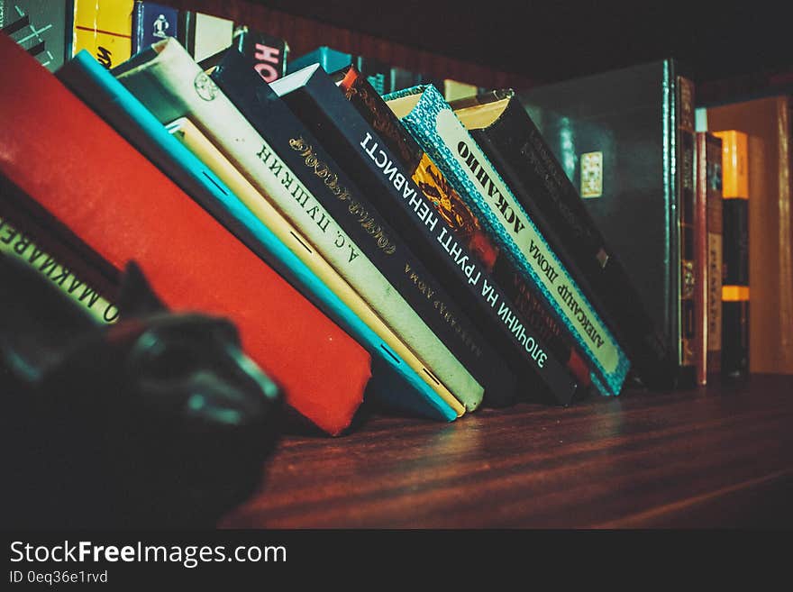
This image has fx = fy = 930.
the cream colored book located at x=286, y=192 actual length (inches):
8.3
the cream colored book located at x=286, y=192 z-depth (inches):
16.2
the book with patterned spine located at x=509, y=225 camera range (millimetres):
494
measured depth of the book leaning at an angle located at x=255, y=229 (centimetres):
39.7
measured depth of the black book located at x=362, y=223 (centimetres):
43.7
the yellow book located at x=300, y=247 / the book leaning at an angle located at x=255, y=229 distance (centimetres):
2.6
